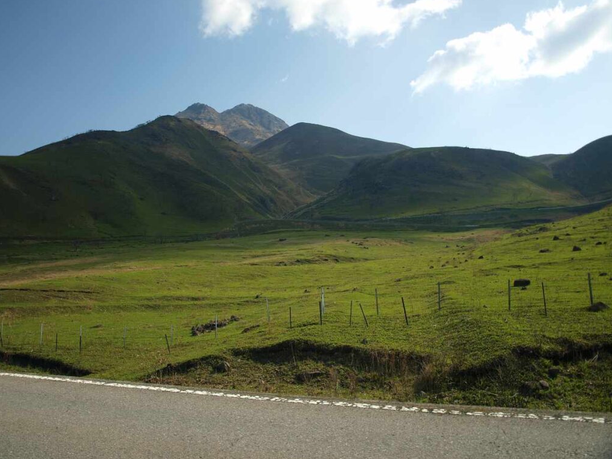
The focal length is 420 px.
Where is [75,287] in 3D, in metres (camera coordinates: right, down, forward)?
(-32.27, 8.18, 59.70)

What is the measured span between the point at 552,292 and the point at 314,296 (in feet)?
78.4

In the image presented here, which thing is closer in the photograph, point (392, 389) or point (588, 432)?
point (588, 432)

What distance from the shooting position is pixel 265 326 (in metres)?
30.6

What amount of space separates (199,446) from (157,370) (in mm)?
12323

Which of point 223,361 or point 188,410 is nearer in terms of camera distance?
point 188,410

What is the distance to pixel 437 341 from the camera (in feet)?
65.7

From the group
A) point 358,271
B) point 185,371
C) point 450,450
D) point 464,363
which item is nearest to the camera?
point 450,450

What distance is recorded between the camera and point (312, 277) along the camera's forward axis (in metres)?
70.5

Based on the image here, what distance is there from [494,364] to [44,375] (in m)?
19.7

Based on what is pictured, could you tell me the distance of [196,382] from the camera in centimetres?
1979

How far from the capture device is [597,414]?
1138 cm

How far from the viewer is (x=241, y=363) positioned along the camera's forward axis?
21394mm

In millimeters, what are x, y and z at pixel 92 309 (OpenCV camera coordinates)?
(-25901, 9730, 51711)

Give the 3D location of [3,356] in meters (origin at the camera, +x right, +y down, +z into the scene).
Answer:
(-21.54, 9.05, 30.31)

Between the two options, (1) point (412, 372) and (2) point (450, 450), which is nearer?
(2) point (450, 450)

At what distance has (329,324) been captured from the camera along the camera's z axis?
25989 millimetres

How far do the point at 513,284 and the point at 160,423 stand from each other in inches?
1301

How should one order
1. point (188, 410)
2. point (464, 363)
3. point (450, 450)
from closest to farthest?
point (450, 450), point (188, 410), point (464, 363)

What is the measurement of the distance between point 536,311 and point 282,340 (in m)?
14.0

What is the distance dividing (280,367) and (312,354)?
172 cm

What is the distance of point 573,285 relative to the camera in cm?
3229

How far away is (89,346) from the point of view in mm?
31777
